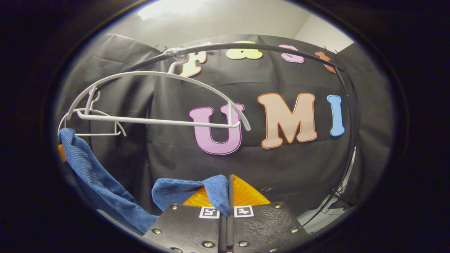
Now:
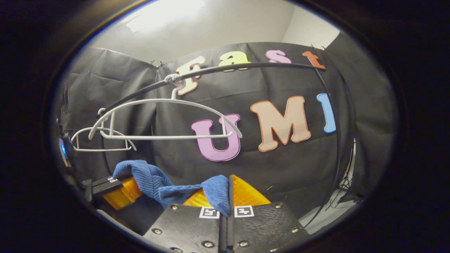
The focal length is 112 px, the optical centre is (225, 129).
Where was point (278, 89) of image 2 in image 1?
[288, 83]
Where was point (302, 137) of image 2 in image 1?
[308, 138]
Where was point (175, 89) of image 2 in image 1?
[174, 63]
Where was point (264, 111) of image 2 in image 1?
[272, 104]
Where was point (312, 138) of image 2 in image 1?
[317, 140]
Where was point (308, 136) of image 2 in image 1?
[314, 136]
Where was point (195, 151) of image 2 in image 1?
[191, 141]
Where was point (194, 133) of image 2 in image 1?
[192, 121]
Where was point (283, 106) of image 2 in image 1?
[292, 102]
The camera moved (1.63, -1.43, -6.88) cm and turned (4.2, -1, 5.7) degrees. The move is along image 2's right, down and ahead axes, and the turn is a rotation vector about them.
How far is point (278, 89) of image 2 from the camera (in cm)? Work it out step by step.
Same point in image 1: (288, 83)
Lens distortion: too large to triangulate
Estimated depth ≈ 62.2 cm
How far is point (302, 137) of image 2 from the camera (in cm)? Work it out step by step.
Same point in image 1: (308, 138)
Lens distortion: too large to triangulate
Estimated depth ≈ 57.7 cm
